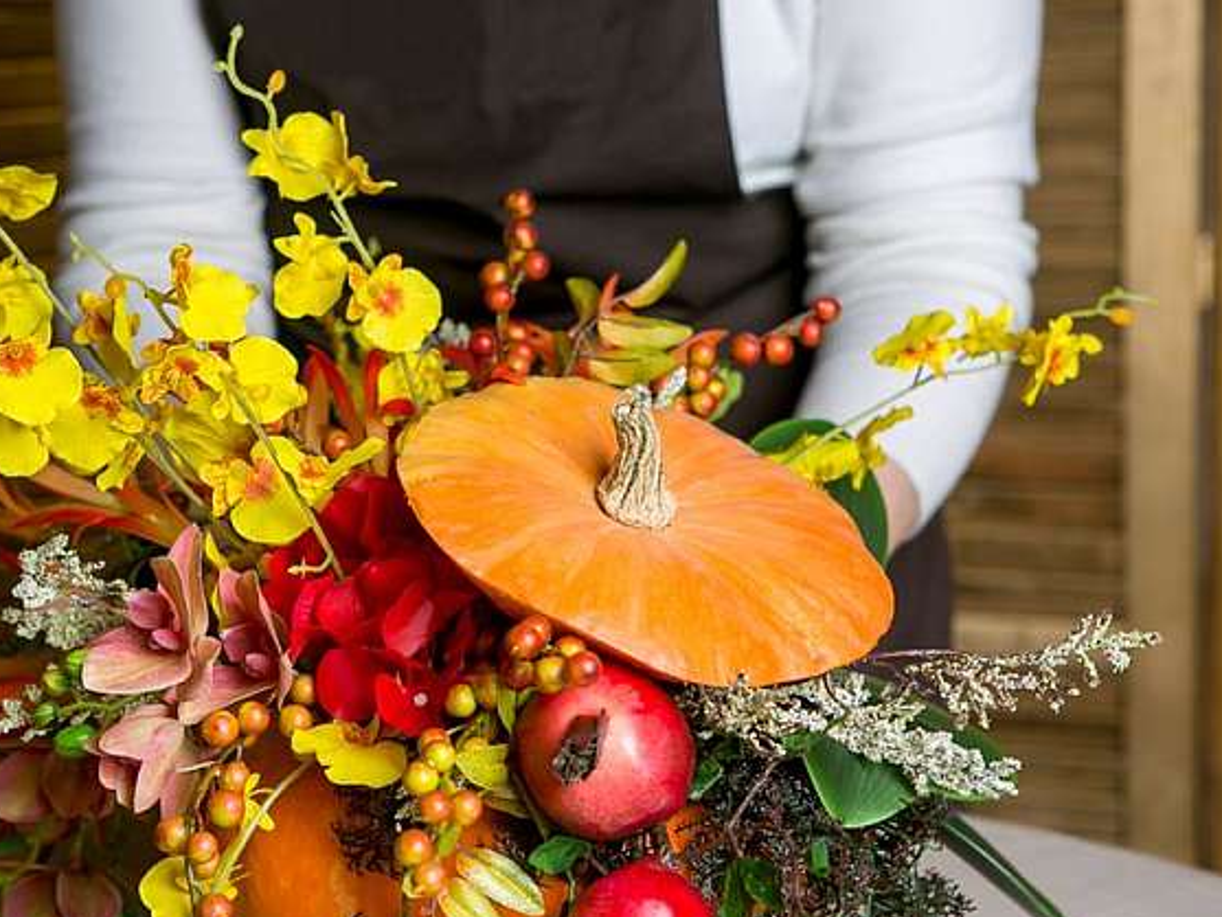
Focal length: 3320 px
Question: Would the red flower seen at (376, 610) make it through a 5 cm-wide passage?
Answer: no

Question: Exceeds 3 cm in width: the pomegranate seen at (606, 755)?
Answer: yes

Question: what's the real distance the autumn floral arrangement seen at (442, 672) to the pomegranate seen at (606, 755)
Roughly is fine. Tell me briefly.
Answer: About 9 cm.

Question: distance from the red flower seen at (376, 610) to the pumpkin lid seen at (643, 531)? Roughly is fine. Answer in a sentence.
Answer: They're about 11 cm apart.

